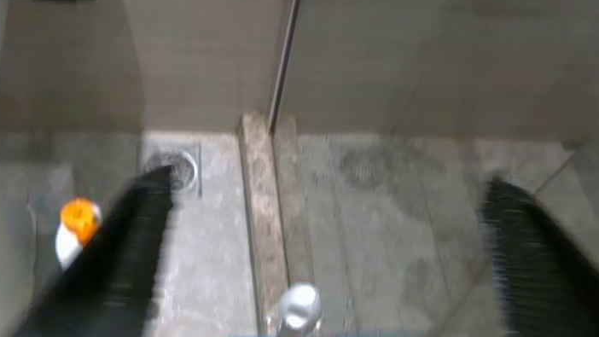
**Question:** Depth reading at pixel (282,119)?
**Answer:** 875mm

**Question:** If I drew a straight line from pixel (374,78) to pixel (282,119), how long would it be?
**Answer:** 154mm

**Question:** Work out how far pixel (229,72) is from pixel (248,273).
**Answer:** 296mm

